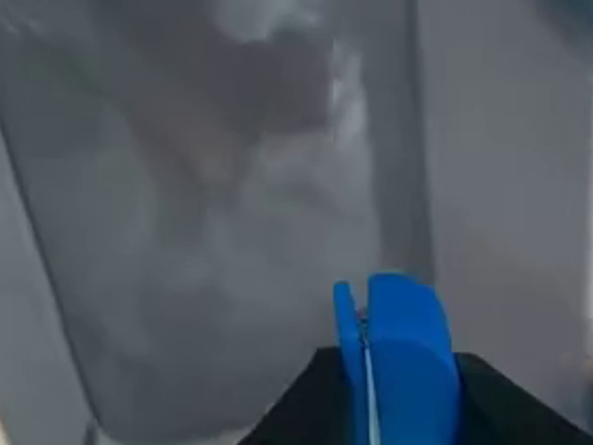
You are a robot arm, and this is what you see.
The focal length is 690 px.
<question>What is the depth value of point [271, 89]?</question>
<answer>201 millimeters</answer>
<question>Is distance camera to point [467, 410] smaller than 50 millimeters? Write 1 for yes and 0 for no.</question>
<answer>0</answer>
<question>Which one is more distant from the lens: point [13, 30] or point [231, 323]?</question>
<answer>point [231, 323]</answer>
